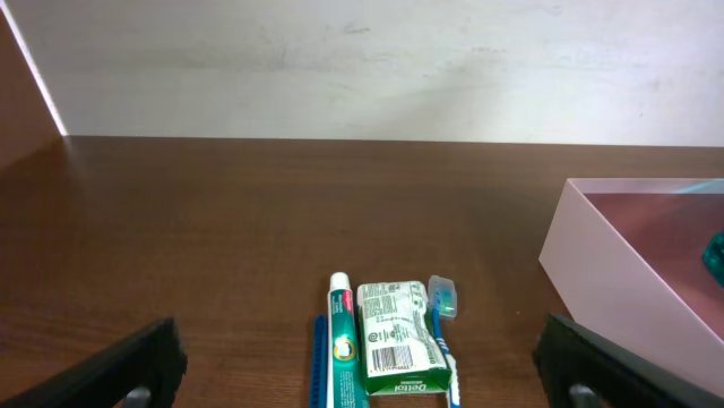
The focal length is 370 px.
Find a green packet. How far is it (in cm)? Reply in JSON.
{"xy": [405, 368], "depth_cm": 23.4}
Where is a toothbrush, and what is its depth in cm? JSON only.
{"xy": [441, 287], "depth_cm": 32.0}
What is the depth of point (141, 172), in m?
0.523
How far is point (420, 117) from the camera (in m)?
0.601
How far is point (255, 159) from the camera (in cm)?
56.4
